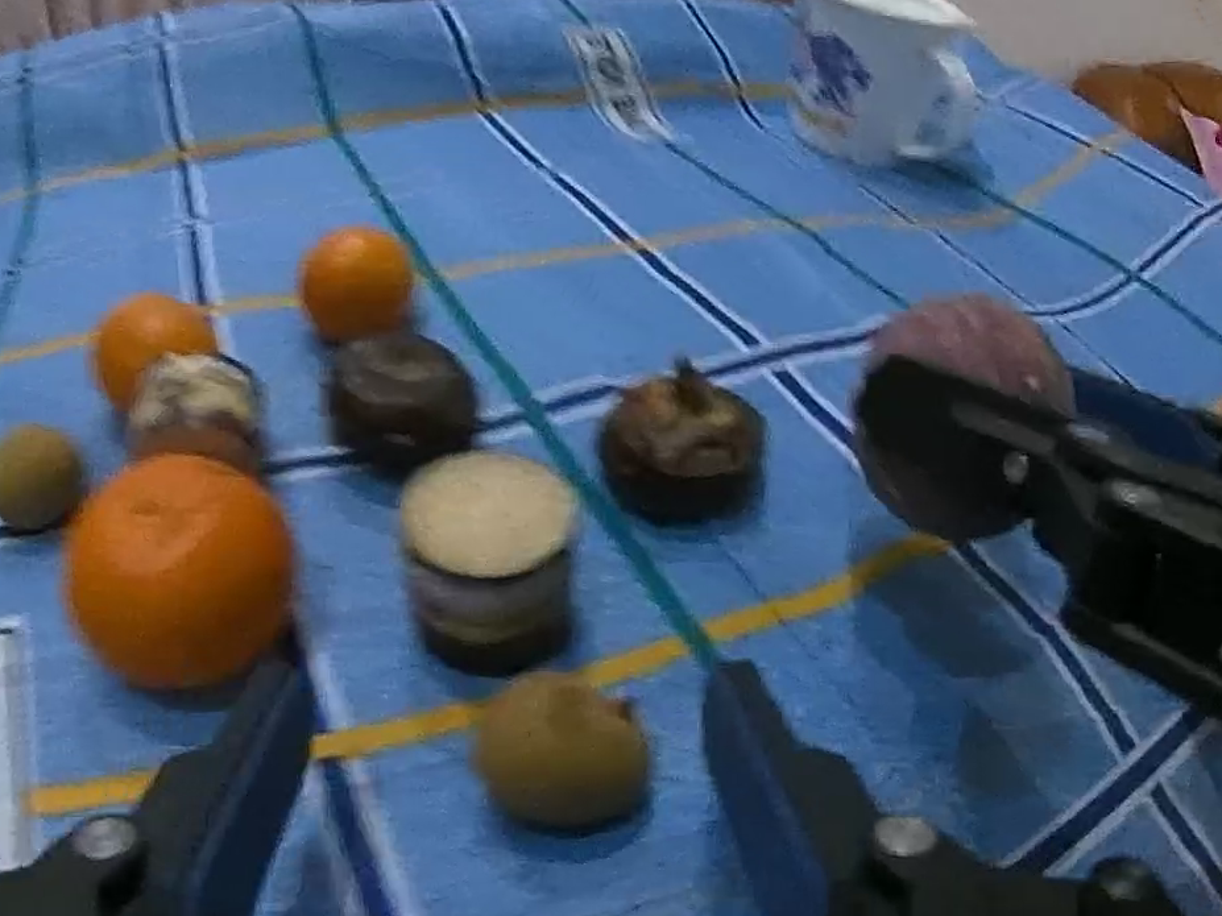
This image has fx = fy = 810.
Width-wise, the small tan fruit at <563, 747> comes in at 2.9 centimeters.
The distance between the lens and the small tan fruit at <563, 747> is 12.0 centimeters.
The straight-line distance between the big orange at <181, 567> and the small tan fruit at <563, 747> is 7.2 centimeters.
The distance between the lens and the big orange at <181, 567> is 13.3 centimeters.
